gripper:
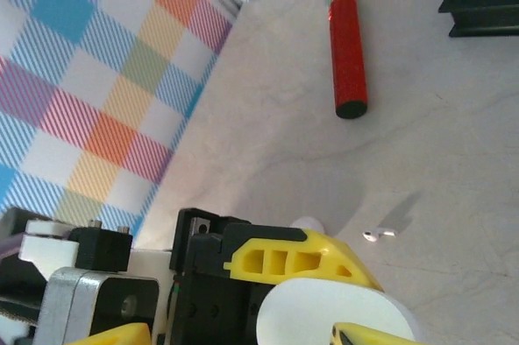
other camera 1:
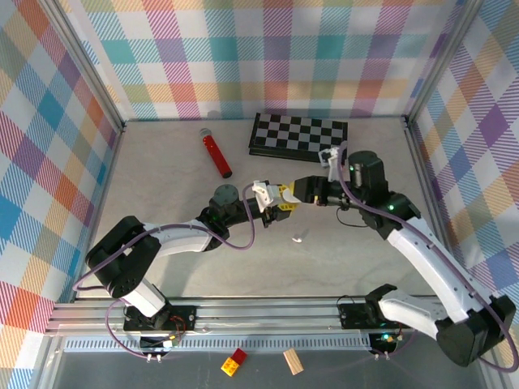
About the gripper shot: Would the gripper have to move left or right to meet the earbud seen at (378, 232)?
right
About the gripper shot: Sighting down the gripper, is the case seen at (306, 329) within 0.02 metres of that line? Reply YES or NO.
NO
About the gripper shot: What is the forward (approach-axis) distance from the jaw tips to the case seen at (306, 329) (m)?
approximately 0.027 metres
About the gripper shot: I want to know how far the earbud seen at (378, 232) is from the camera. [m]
approximately 0.367 metres
